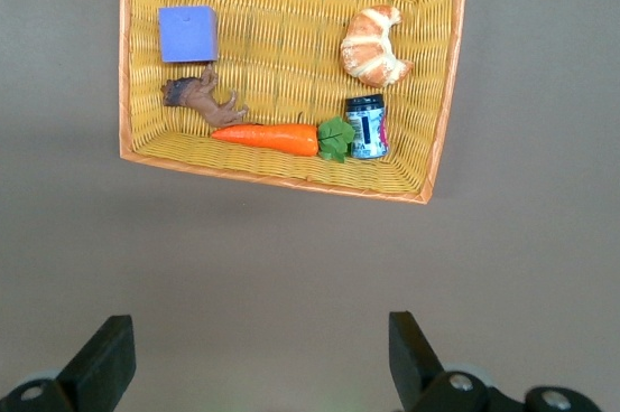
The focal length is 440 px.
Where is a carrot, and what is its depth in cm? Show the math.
Location: (295, 138)
Edge pixels: (218, 129), (317, 141)
Size in pixels = √((317 - 218)² + (141 - 129)²) = 100 px
Actual size ≈ 12.9 cm
Depth = focal length × actual size / size in pixels = 440 × 12.9 / 100 = 56.8 cm
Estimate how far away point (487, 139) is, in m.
0.57
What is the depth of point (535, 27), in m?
0.55
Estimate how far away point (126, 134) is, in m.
0.52
